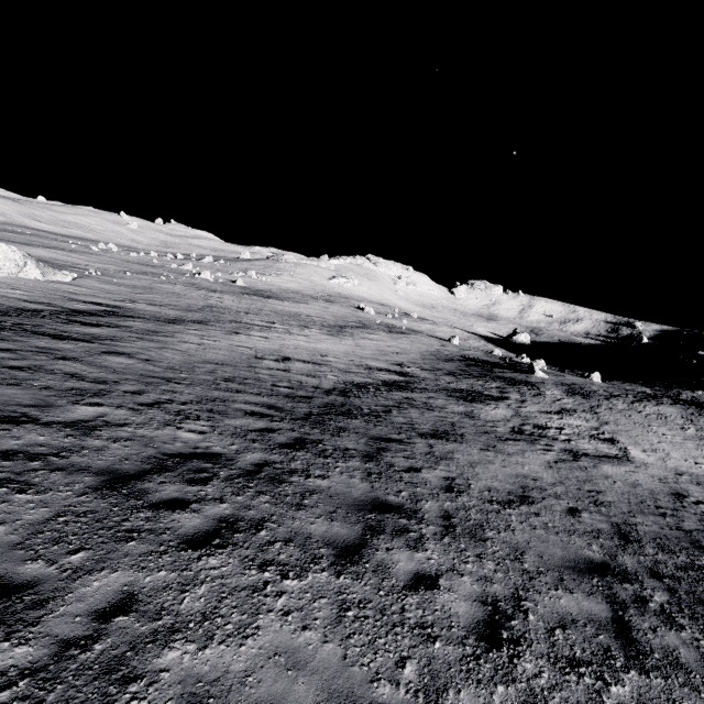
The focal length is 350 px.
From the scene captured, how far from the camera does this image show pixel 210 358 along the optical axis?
16.4m

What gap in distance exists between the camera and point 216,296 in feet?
132

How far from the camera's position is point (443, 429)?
13.7 m

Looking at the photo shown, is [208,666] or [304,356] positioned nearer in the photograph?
[208,666]

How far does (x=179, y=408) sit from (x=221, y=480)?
12.9ft

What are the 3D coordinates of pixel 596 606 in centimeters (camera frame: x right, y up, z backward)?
(390, -406, -561)

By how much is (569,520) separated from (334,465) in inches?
227

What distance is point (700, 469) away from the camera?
52.9 feet

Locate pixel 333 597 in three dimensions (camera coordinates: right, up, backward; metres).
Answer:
(-0.24, -3.20, -4.58)

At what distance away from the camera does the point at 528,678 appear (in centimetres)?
409

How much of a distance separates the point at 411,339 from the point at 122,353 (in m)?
33.1

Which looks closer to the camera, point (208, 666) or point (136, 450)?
point (208, 666)

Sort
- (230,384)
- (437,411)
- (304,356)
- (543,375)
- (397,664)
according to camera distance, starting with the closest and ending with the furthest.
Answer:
(397,664)
(230,384)
(437,411)
(304,356)
(543,375)

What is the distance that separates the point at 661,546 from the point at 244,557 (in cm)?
947

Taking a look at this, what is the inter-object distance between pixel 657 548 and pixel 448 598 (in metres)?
6.44

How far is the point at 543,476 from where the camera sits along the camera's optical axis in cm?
1114

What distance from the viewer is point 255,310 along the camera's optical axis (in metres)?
36.0

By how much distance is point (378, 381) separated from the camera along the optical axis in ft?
64.1

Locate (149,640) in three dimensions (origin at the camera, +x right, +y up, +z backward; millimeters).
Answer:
(-2028, -2886, -3518)

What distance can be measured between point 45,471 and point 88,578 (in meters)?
2.79

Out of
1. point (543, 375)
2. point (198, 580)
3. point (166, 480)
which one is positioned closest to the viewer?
point (198, 580)

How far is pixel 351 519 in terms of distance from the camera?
6457 mm
